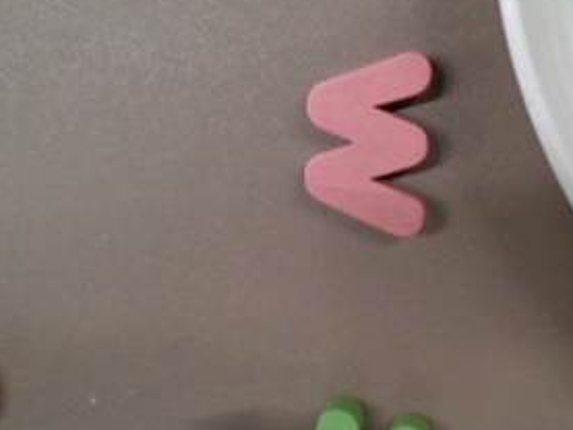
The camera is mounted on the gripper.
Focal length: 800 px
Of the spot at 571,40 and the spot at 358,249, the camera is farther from the spot at 358,249.
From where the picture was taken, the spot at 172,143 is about 17.2 cm away.
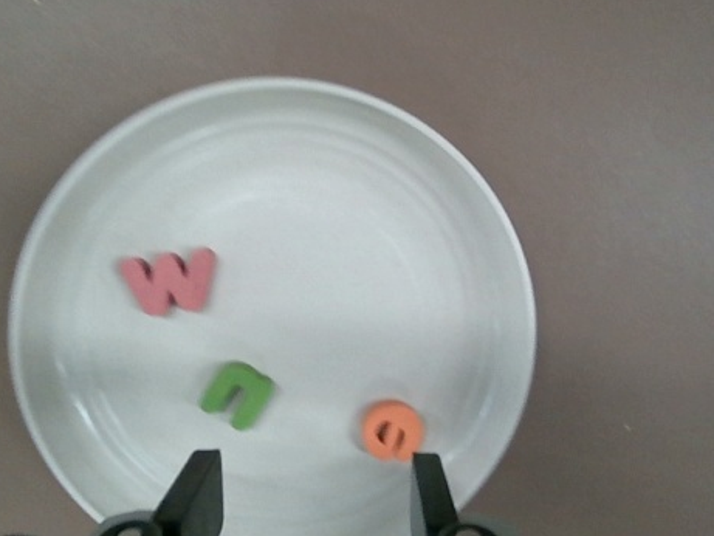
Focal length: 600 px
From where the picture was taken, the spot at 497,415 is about 24.7 cm away.
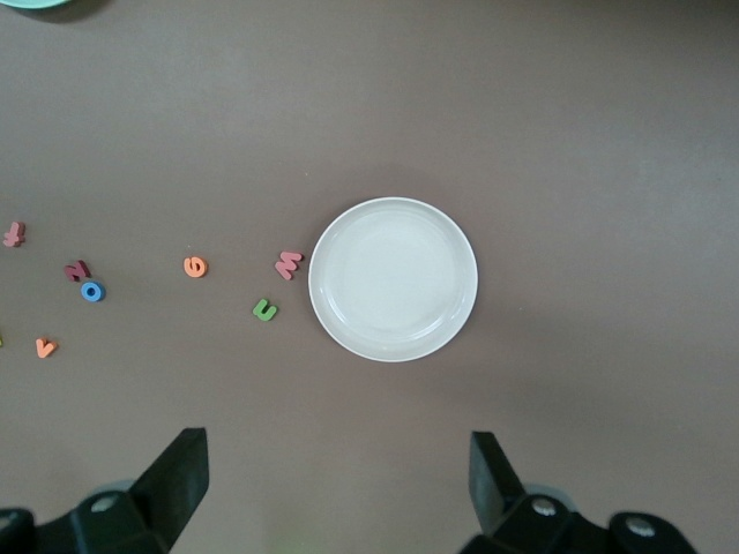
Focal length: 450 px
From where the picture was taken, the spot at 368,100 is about 50.4 cm away.
